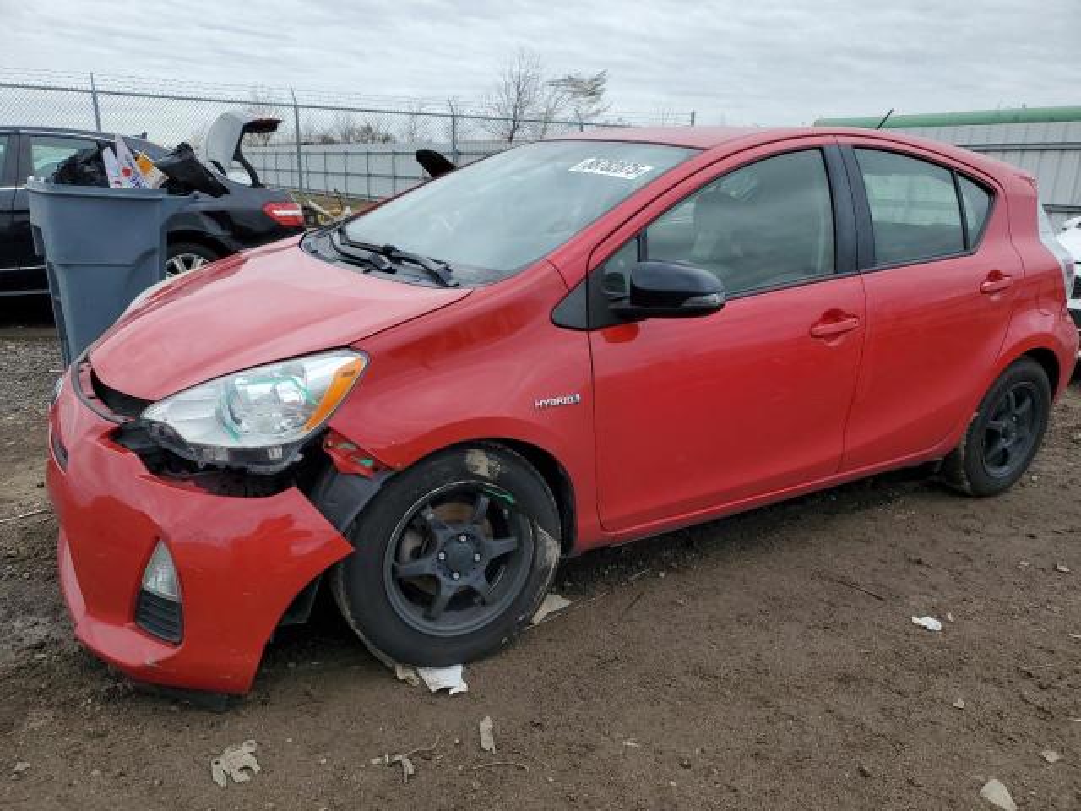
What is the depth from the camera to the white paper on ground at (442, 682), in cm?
264.8
